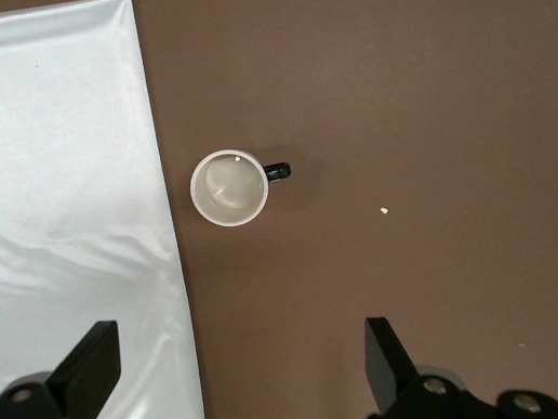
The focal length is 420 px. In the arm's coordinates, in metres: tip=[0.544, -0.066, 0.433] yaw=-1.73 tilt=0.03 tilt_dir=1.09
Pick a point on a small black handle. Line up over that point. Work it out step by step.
Small black handle: at (276, 171)
Spot straight below the gripper: (268, 190)
Error right in the image ≈ 0.010 m
Error up in the image ≈ 0.021 m
Image right, in the arm's axes = (cos(yaw), sin(yaw)) = (cos(-1.73), sin(-1.73)) = (-0.159, -0.987)
Image up, in the arm's axes = (-sin(yaw), cos(yaw)) = (0.987, -0.159)
Move = error right · image right + error up · image up = 0.010 · (-0.159, -0.987) + 0.021 · (0.987, -0.159) = (0.019, -0.013) m
Target = tip + move = (0.544, -0.066) + (0.019, -0.013) = (0.563, -0.079) m
Length of the move = √(0.019² + (-0.013)²) = 0.023 m
Lined up to begin with (within 0.02 m)? 0.023 ≥ 0.02, so no
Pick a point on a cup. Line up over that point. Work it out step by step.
Cup: at (230, 181)
Spot straight below the gripper: (268, 190)
Error right in the image ≈ -0.055 m
Error up in the image ≈ 0.002 m
Image right, in the arm's axes = (cos(yaw), sin(yaw)) = (cos(-1.73), sin(-1.73)) = (-0.159, -0.987)
Image up, in the arm's axes = (-sin(yaw), cos(yaw)) = (0.987, -0.159)
Move = error right · image right + error up · image up = -0.055 · (-0.159, -0.987) + 0.002 · (0.987, -0.159) = (0.011, 0.054) m
Target = tip + move = (0.544, -0.066) + (0.011, 0.054) = (0.555, -0.012) m
Length of the move = √(0.011² + 0.054²) = 0.055 m
Lined up to begin with (within 0.02 m)? 0.055 ≥ 0.02, so no
